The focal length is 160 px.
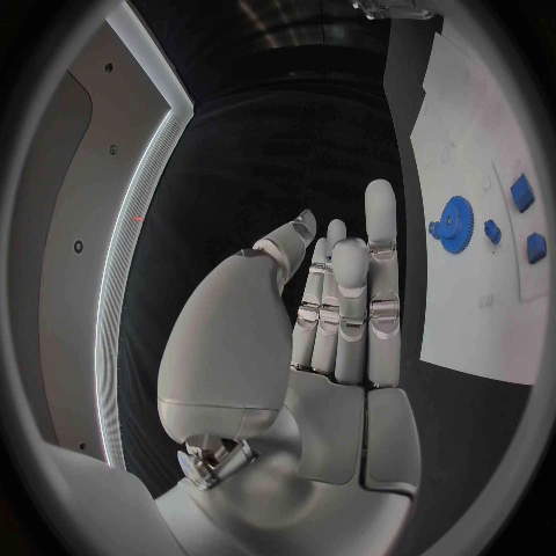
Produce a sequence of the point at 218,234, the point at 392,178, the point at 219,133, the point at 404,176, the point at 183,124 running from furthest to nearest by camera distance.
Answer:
1. the point at 183,124
2. the point at 219,133
3. the point at 218,234
4. the point at 392,178
5. the point at 404,176

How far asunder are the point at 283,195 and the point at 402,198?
1.537 feet

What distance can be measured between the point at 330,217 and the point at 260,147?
482 millimetres

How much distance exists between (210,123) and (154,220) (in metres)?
0.744

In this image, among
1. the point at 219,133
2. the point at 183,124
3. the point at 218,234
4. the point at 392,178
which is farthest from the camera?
the point at 183,124

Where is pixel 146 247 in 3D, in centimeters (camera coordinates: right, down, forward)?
(-101.5, -19.3, 93.3)

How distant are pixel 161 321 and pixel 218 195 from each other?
635 mm

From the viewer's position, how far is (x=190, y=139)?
1.000m

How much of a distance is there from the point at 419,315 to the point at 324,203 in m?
0.421

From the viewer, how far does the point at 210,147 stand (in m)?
0.846

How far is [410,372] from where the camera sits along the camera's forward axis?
209 mm

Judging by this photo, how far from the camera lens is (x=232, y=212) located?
26.24 inches

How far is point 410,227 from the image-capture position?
11.82 inches

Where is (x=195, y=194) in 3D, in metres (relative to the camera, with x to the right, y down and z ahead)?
(-0.501, -0.400, 0.799)

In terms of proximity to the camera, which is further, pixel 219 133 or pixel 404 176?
pixel 219 133

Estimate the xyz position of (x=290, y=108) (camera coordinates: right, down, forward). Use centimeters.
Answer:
(5.3, -75.9, 68.2)

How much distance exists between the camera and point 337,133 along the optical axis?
1.850 feet

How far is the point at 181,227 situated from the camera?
0.791 m

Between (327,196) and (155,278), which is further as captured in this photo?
(155,278)

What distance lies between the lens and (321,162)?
0.563 m

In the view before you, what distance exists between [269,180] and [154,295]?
85.3 cm

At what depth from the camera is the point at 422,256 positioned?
0.240 m

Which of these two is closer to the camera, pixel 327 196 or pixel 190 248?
pixel 327 196
